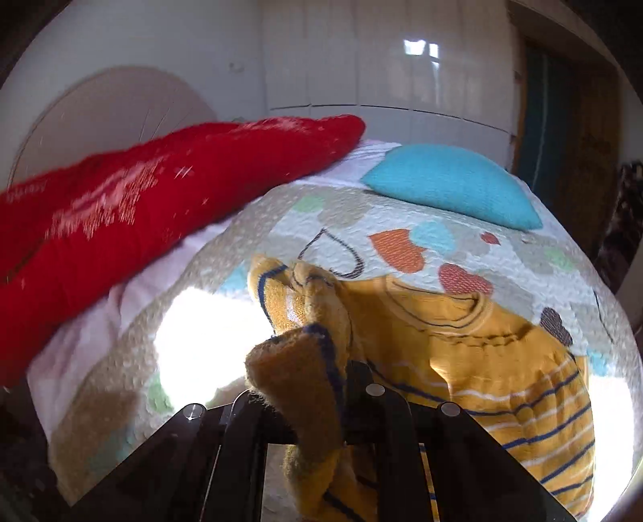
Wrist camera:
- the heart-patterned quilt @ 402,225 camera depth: 44.1 cm.
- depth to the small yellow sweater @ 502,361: 17.6 cm.
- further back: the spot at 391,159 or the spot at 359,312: The spot at 391,159.
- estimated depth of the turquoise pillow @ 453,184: 44.0 cm.
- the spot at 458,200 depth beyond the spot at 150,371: 22.2 cm.
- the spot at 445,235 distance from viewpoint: 41.2 cm.
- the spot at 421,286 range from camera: 32.3 cm.
